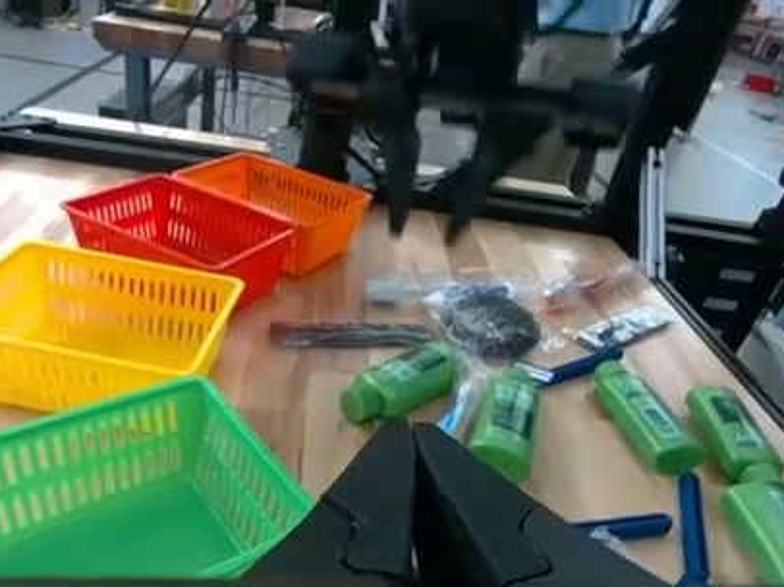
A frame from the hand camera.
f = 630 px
Q: In terms of width, is the bottle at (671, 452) smaller than 7cm?
A: Yes
Q: Against the green basket at (136, 485), is the bottle positioned right or left in this shot?
A: right
